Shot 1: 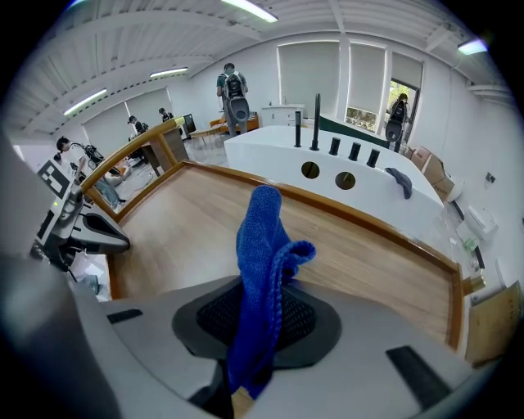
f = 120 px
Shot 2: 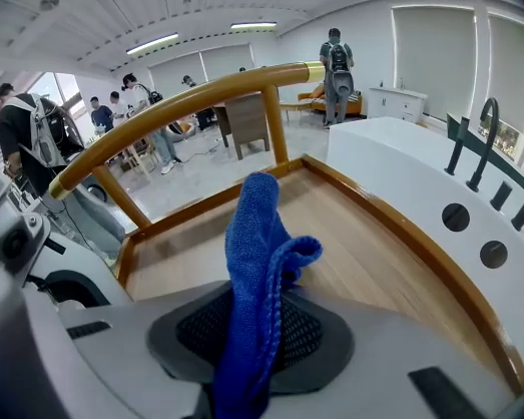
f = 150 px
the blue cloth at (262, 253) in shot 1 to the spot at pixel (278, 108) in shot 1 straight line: 138.2 inches
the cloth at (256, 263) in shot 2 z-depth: 3.6 inches
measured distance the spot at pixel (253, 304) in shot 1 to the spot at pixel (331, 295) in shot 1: 2.1 inches
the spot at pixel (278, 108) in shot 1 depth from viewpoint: 94.4 inches
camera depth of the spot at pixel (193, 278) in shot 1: 4.6 inches
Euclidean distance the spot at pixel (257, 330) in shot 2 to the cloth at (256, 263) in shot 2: 1.6 inches
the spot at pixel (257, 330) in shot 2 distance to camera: 3.0 inches
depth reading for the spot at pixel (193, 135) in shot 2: 146.2 inches
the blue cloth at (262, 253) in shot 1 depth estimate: 3.6 inches
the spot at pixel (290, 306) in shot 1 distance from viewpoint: 2.8 inches
